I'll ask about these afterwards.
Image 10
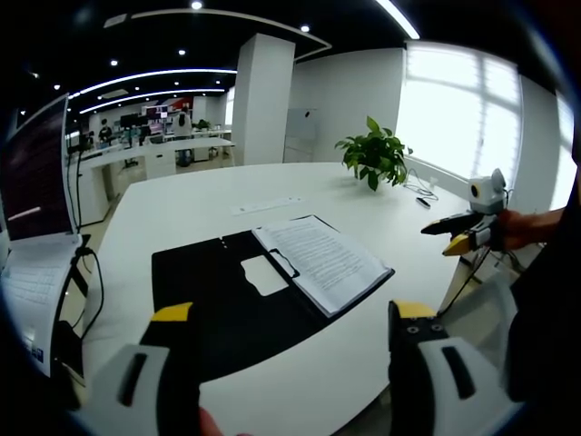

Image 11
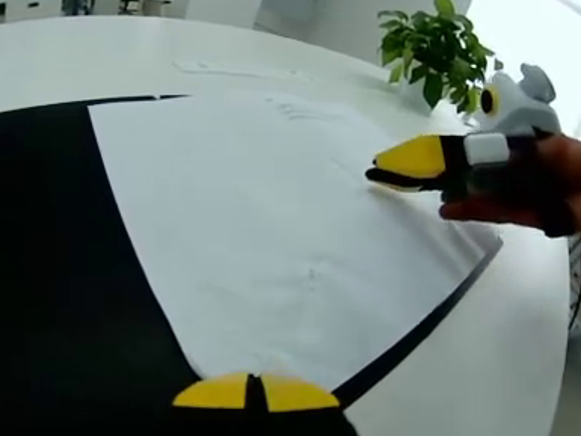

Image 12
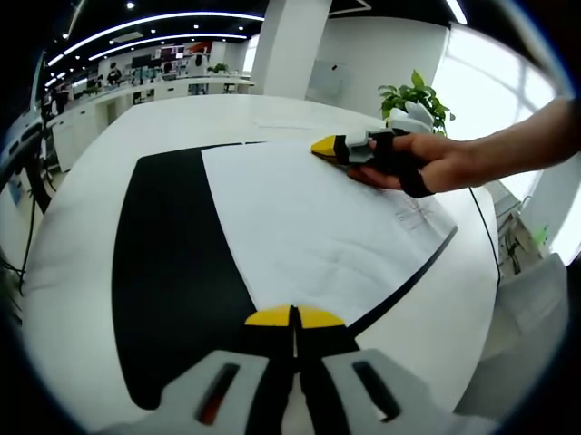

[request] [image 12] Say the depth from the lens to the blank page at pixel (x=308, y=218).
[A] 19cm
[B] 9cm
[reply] [A]
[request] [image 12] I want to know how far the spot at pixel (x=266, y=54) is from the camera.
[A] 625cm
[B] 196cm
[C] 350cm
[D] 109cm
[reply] [B]
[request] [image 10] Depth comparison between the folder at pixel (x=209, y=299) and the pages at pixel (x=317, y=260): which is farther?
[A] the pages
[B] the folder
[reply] [A]
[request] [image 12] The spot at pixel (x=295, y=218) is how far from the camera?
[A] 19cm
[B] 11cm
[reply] [A]
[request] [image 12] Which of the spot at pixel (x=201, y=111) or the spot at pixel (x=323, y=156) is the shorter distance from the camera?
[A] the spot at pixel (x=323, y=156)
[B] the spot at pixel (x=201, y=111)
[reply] [A]
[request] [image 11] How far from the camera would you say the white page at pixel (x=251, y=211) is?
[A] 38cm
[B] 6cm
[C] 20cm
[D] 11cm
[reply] [C]
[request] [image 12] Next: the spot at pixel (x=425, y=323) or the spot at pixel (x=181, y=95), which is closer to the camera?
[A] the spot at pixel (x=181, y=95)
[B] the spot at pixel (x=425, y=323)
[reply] [B]
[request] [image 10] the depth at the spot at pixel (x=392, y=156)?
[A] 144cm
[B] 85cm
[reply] [B]
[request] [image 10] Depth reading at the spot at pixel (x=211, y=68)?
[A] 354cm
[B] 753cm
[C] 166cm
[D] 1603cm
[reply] [A]
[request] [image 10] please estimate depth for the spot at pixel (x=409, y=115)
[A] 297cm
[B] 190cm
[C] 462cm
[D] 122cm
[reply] [B]
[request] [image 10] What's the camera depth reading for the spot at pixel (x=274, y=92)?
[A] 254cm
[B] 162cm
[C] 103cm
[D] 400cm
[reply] [A]
